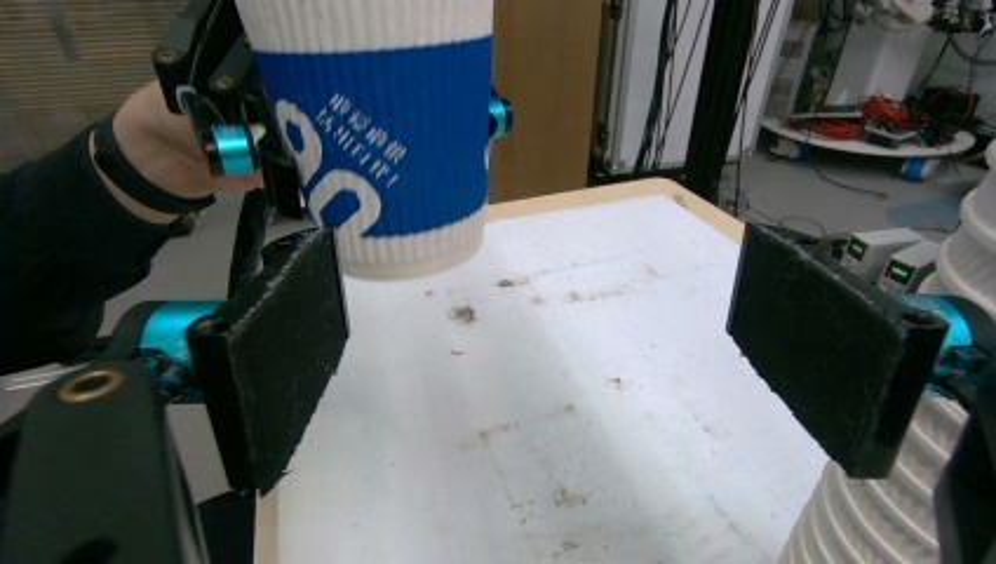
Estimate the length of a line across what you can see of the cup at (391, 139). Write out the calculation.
Physical span ≈ 5.7 cm
Opposite edges: (285, 139), (487, 139)
Span in the image = 487 - 285 = 202 px
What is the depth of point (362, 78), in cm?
12.4
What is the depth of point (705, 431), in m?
0.369
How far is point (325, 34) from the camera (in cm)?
11.8
